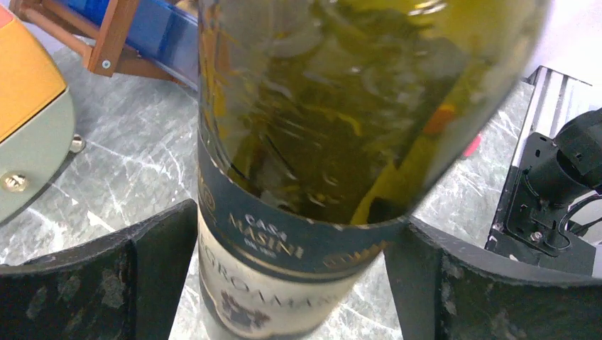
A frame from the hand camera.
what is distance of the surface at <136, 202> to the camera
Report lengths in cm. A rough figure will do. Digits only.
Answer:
38
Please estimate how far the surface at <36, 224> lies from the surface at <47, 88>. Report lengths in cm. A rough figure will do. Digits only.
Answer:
16
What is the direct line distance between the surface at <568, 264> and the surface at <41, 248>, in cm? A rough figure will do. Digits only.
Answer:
63
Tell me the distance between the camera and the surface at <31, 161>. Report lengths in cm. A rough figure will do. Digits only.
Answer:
33
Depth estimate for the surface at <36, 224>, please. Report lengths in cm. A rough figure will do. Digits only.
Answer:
35
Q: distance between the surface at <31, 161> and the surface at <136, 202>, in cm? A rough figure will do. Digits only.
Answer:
11
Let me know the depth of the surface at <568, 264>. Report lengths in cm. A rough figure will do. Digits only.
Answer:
38
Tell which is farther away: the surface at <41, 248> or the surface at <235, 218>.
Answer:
surface at <41, 248>
